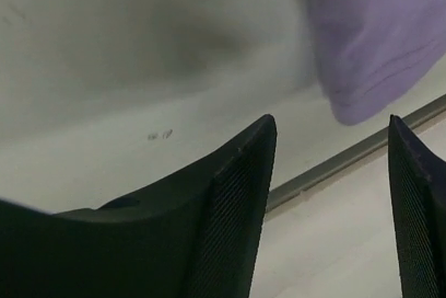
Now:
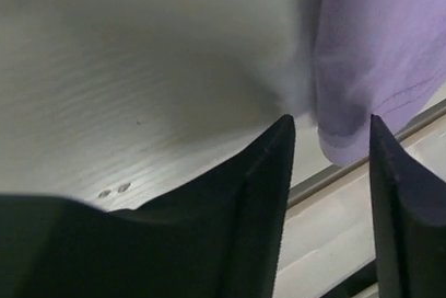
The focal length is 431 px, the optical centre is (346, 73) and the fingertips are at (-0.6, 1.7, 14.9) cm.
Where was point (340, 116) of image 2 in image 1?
[341, 79]
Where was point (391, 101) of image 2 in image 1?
[390, 66]
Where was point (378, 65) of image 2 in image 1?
[368, 30]
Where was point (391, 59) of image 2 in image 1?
[381, 26]
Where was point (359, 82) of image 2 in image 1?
[352, 45]
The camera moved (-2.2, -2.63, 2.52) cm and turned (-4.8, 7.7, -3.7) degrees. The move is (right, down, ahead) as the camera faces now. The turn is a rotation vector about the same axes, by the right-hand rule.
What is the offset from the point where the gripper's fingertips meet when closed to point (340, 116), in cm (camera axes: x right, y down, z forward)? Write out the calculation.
Same point in image 1: (341, 79)
Lens distortion: small
Without the rotation = (341, 79) rotated by (4.8, -7.7, 3.7) degrees = (283, 40)
Shift in y = 40 - 116 = -76 px
Pixels from centre = 40 - 73 = -33 px
Depth = (focal length * move down - pixels from centre * move ahead) / shift = (431 * (-2.63) - (-33) * 2.52) / (-76) = (-1133.53 - (-83.16)) / (-76) = -1050.37 / (-76) = 13.8 cm
Right of the camera = (x - centre x) * depth / focal length = (340 - 346) * 13.8 / 431 = -0.2 cm
Down from the camera = (y - centre y) * depth / focal length = (116 - 73) * 13.8 / 431 = 1.4 cm
Offset = (right, down, depth) - fingertips = (-0.2, 1.4, 13.8) - (-0.6, 1.7, 14.9) = (0.4, -0.3, -1.1) cm
Between the fingers? maybe
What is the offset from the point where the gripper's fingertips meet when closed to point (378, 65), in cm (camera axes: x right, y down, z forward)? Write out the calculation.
Same point in image 1: (368, 30)
Lens distortion: small
Without the rotation = (368, 30) rotated by (4.8, -7.7, 3.7) degrees = (314, -7)
Shift in y = -7 - 65 = -72 px
Pixels from centre = -7 - 73 = -80 px
Depth = (focal length * move down - pixels from centre * move ahead) / shift = (431 * (-2.63) - (-80) * 2.52) / (-72) = (-1133.53 - (-201.6)) / (-72) = -931.93 / (-72) = 12.9 cm
Right of the camera = (x - centre x) * depth / focal length = (378 - 346) * 12.9 / 431 = 1.0 cm
Down from the camera = (y - centre y) * depth / focal length = (65 - 73) * 12.9 / 431 = -0.2 cm
Offset = (right, down, depth) - fingertips = (1.0, -0.2, 12.9) - (-0.6, 1.7, 14.9) = (1.6, -1.9, -2.0) cm
Between the fingers? no
